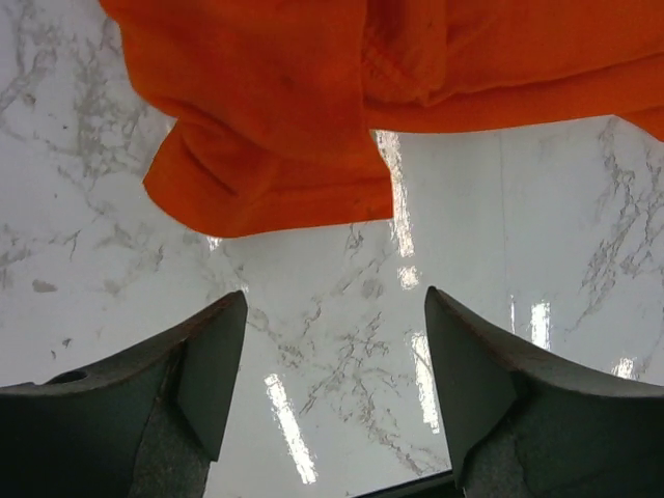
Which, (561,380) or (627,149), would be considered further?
(627,149)

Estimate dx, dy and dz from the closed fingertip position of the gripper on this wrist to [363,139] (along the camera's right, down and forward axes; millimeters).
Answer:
(12, -62, 10)

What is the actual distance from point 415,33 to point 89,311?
0.655 ft

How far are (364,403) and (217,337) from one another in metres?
0.171

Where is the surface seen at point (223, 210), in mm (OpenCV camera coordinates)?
(-50, -18, 177)

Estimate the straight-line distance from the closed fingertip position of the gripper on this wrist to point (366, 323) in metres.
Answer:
0.090

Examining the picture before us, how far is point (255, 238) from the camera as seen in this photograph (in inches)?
8.03

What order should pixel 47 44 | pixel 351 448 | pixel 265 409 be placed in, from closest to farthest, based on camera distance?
pixel 47 44
pixel 265 409
pixel 351 448

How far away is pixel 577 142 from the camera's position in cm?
21.0

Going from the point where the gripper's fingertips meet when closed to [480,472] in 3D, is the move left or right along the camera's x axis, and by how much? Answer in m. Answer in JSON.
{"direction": "right", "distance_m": 0.034}

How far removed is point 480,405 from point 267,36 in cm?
13.2

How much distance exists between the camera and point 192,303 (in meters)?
0.213

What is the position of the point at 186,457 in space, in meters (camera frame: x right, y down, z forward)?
(-0.035, 0.047, 0.092)

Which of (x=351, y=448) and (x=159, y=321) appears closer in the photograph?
(x=159, y=321)

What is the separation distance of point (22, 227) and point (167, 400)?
15.7cm

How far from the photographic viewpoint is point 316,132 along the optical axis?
0.511ft

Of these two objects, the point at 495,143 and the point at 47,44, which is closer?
the point at 47,44

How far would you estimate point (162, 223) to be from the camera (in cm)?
19.4

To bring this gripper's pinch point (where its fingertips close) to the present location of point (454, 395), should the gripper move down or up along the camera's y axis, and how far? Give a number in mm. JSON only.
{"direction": "down", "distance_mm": 22}

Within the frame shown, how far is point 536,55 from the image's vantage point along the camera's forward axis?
0.173 meters

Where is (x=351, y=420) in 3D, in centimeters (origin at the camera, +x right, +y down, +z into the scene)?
(0.9, 11.0, 26.4)

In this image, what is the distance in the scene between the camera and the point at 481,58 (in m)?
0.171

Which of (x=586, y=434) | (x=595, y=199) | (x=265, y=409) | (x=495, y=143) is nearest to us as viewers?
(x=586, y=434)

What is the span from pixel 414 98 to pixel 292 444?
22.2 centimetres

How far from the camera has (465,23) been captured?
161mm

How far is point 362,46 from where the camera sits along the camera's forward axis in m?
0.154

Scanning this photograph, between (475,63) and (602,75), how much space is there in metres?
0.060
